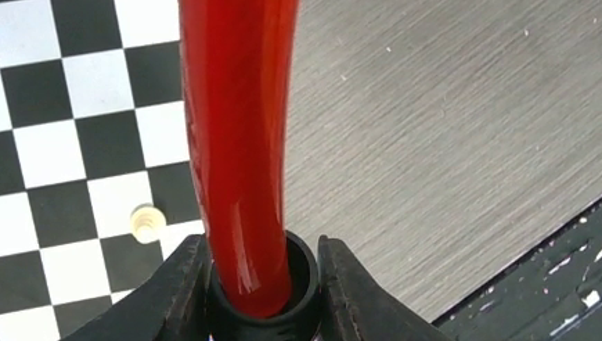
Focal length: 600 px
What is the distance between the camera and point 330,147? The distance between the camera and point 330,147 comes out to 39.1 cm.
I'd like the distance from the camera to point 181,111. The distance between the camera and point 181,111 comes out to 35.3 cm.
What depth does the camera see point 591,49 at? From the lens, point 591,49 is about 41.2 cm away.
Give the depth of point 414,266 relative to the camera. Point 414,266 has a depth from the camera of 41.2 cm.
How much greater is the camera distance to point 33,304 than to point 226,179? Measured from the camera, point 33,304 sits behind point 226,179 by 26.5 cm.
Between point 330,147 and point 181,111, how far is it? The estimated distance from point 330,147 to point 181,111 is 9.9 cm.
Depth estimate for point 530,315, please. The camera is separated from point 530,315 by 43.0 cm.
